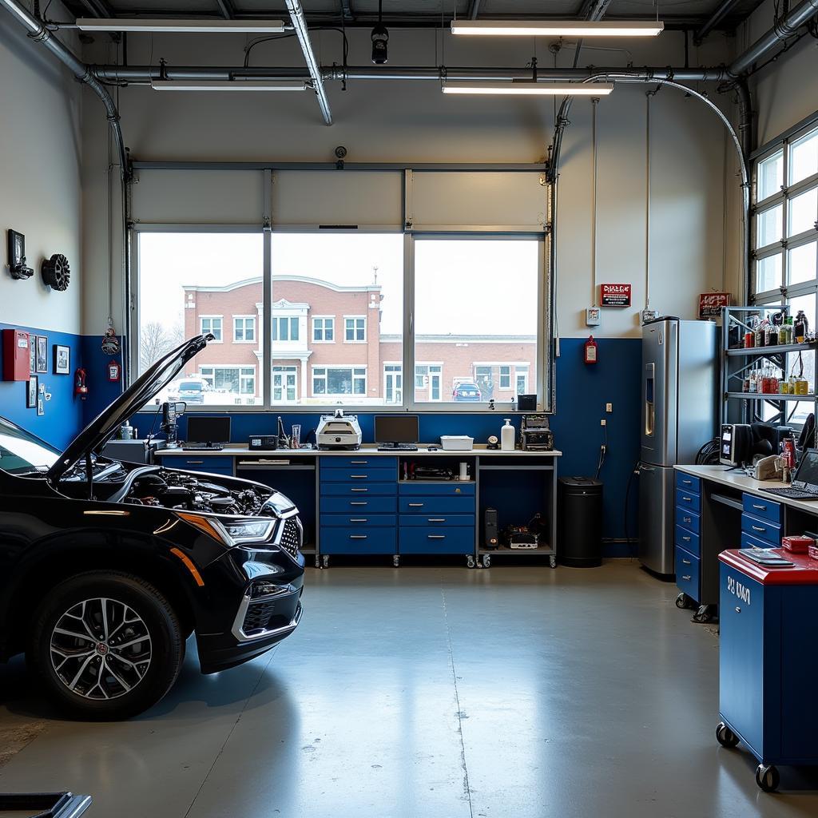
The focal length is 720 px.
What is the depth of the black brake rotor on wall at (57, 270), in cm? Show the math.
Opposite edges: (56, 253), (56, 291)
Actual size ≈ 31.6 cm
Size in the image = 291 - 253 = 38 px
Distance = focal length * actual size / size in the image = 720 * 31.6 / 38 = 598.7 cm
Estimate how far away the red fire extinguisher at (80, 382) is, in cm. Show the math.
Opposite edges: (81, 367), (81, 400)
Actual size ≈ 30.3 cm
Size in the image = 400 - 367 = 33 px
Distance = focal length * actual size / size in the image = 720 * 30.3 / 33 = 661.1 cm
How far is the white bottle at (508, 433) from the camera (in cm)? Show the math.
Opposite edges: (508, 419), (507, 451)
Actual size ≈ 28.3 cm
Size in the image = sqrt((508 - 507)^2 + (451 - 419)^2) = 32 px
Distance = focal length * actual size / size in the image = 720 * 28.3 / 32 = 636.8 cm
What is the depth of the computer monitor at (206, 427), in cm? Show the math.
Opposite edges: (187, 428), (231, 430)
Actual size ≈ 39.4 cm
Size in the image = sqrt((231 - 187)^2 + (430 - 428)^2) = 44 px
Distance = focal length * actual size / size in the image = 720 * 39.4 / 44 = 644.7 cm
